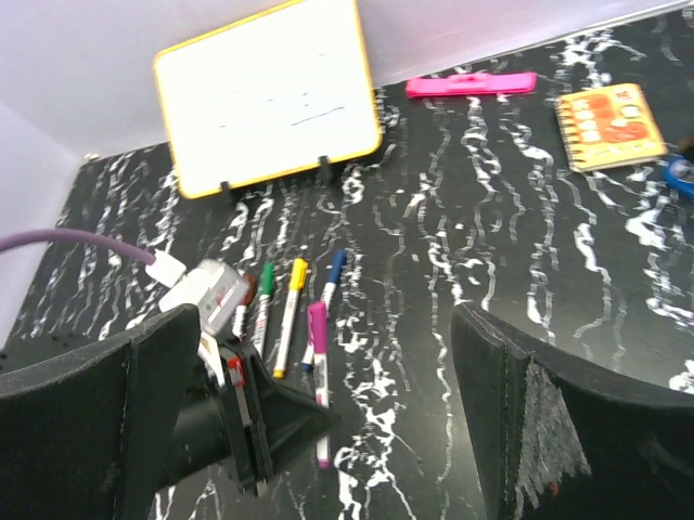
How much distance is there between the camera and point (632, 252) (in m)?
0.392

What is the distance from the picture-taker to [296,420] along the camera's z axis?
32.2 cm

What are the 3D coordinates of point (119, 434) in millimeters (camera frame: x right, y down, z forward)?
(-50, 38, 93)

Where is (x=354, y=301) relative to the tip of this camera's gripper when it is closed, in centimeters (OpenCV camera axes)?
(1.5, 2.5, 32.3)

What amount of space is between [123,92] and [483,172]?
0.580 meters

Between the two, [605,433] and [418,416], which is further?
[418,416]

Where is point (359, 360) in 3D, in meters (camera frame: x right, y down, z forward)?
(0.012, 0.099, 0.439)

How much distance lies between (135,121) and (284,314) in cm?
49.2

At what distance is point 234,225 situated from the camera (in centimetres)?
59.1

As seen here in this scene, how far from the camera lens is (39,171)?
76.3 cm

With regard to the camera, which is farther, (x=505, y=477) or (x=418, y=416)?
(x=418, y=416)

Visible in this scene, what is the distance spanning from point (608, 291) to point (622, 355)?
5.9 cm

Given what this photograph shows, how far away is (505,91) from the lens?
52.9 centimetres

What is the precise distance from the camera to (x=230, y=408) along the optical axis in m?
0.268

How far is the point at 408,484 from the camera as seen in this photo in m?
0.370

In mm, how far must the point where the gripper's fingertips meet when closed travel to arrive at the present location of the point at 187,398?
175

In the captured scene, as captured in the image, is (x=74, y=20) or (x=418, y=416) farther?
(x=74, y=20)

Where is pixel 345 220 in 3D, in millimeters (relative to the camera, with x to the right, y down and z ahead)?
(-3, -54, 527)

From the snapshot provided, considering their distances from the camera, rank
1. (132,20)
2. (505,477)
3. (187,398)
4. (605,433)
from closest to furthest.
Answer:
(605,433) → (505,477) → (187,398) → (132,20)

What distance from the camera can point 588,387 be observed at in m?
0.074

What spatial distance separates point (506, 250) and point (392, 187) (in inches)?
6.36

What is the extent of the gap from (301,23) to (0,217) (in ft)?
1.919

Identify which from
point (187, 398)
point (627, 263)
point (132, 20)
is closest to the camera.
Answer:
point (187, 398)

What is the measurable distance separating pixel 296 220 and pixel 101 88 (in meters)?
0.419

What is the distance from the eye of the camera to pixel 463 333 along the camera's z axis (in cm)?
13.4

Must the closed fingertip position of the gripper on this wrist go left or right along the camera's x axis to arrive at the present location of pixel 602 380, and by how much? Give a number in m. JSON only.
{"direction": "right", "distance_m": 0.056}

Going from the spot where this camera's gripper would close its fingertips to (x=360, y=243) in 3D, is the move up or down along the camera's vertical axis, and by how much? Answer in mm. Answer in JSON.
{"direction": "up", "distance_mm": 41}
